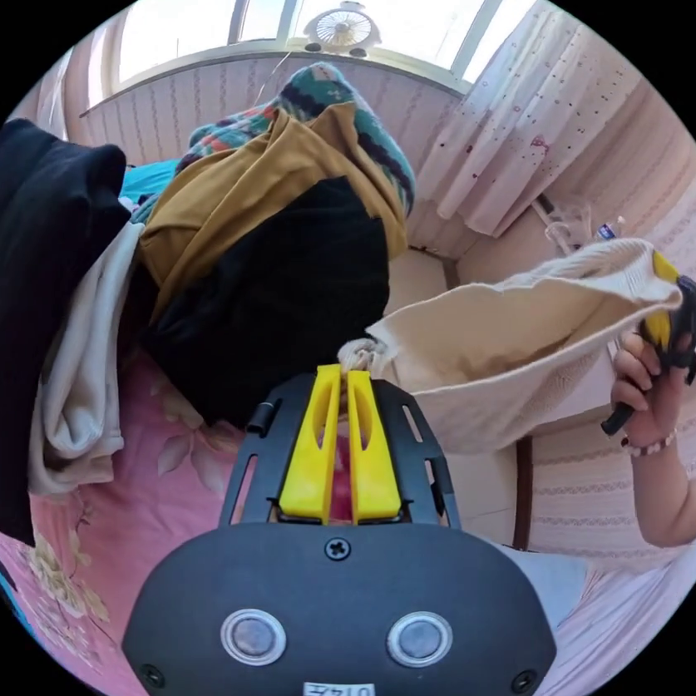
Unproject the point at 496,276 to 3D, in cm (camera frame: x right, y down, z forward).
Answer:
(91.4, -45.7, 124.7)

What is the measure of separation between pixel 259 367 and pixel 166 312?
0.109 meters

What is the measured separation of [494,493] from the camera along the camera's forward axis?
3.184ft

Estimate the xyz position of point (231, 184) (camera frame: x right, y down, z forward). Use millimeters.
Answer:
(-124, -178, 198)

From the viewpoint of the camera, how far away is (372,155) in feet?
0.882

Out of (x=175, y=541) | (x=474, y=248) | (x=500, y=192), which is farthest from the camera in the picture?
(x=474, y=248)

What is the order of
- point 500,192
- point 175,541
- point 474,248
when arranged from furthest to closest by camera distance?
point 474,248, point 500,192, point 175,541

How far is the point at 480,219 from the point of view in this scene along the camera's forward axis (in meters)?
1.096

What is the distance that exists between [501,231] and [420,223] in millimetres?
526

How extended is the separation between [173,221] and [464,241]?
1756 mm

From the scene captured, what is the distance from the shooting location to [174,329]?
0.585 ft

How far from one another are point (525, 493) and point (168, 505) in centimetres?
156.6

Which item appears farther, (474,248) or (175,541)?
(474,248)

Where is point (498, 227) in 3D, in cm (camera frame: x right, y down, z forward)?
(89.5, -73.8, 112.9)

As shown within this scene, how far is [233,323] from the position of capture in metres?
0.203

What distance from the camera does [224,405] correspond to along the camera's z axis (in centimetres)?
22.6

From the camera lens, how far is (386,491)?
0.062 m

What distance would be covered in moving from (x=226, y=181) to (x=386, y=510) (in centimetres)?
30.3

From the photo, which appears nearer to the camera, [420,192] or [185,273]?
[185,273]

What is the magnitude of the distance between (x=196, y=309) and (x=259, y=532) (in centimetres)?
19.7

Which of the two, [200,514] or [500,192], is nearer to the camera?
[200,514]

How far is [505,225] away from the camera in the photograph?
43.29 inches

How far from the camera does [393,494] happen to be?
61mm
